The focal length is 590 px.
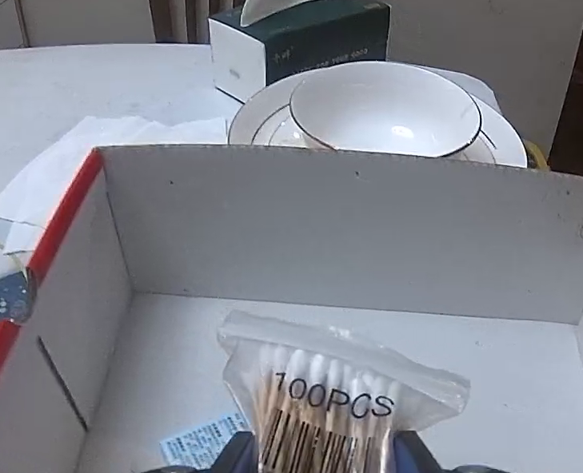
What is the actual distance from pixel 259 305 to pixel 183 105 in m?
0.258

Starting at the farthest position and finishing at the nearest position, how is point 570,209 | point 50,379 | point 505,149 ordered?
point 505,149, point 570,209, point 50,379

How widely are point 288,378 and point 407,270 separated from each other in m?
0.189

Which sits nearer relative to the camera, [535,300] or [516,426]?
[516,426]

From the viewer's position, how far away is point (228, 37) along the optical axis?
1.645 feet

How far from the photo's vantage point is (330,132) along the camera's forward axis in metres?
0.383

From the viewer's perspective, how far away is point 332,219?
0.308 m

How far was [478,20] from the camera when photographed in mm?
1173

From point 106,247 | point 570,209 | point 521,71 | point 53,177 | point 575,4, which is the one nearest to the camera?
point 570,209

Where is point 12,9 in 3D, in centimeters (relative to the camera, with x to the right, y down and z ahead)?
(-67.3, -56.1, 125.8)

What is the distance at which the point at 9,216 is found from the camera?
0.428m

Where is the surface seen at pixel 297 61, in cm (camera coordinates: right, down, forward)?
(0.4, -15.0, 49.6)

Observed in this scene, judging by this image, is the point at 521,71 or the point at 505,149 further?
the point at 521,71

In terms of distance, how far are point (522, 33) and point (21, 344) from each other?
48.30 inches

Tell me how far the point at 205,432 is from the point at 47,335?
83 mm

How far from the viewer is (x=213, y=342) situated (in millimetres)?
334

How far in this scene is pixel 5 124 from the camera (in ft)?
1.751

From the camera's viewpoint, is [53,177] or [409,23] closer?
[53,177]

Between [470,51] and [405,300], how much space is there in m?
1.042

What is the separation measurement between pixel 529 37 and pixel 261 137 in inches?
39.04

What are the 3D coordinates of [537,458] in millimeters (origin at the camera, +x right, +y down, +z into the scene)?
(126, 112, 273)

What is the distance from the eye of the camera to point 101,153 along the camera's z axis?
0.967 feet

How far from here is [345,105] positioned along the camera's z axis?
0.389 m
